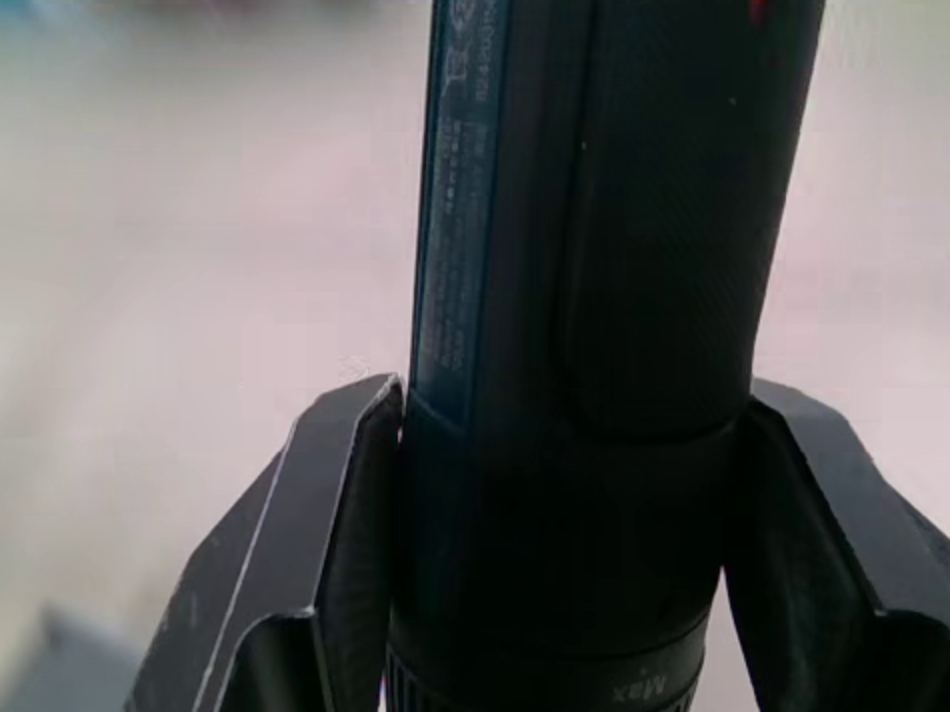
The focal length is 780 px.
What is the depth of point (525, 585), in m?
0.076
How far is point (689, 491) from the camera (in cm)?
7.6
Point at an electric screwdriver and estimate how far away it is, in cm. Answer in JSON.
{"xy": [625, 21], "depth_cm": 6.1}
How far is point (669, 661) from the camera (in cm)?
8.1
